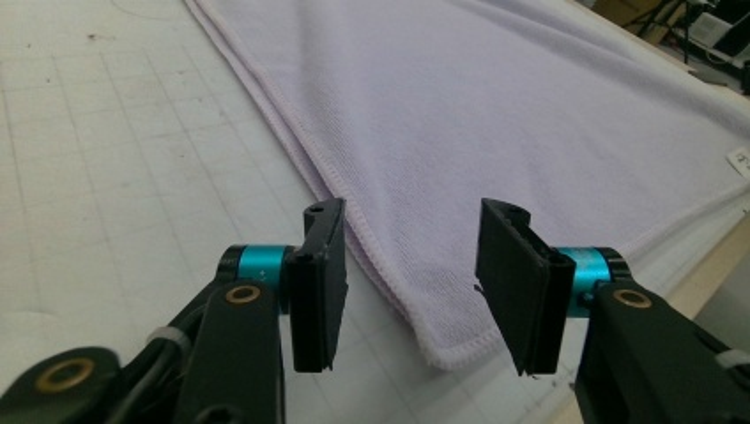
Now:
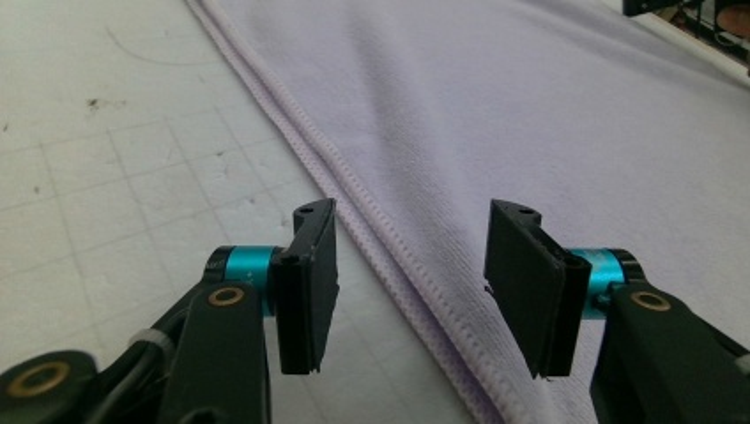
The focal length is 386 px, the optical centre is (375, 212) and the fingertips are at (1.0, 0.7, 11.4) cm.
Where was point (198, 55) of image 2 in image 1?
[174, 13]
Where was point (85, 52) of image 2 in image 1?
[88, 6]
